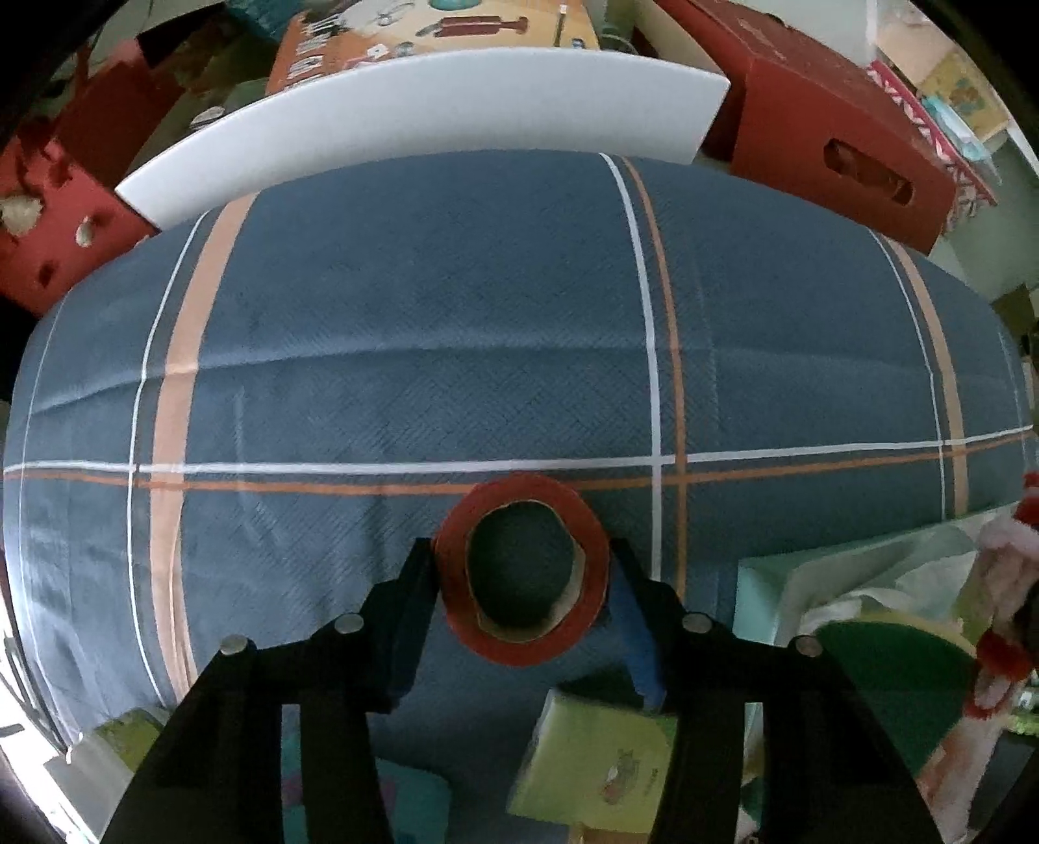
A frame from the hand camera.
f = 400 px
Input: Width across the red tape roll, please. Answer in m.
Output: around 0.052 m
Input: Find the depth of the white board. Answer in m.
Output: around 0.159 m
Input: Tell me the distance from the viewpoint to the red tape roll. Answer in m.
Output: around 0.113 m
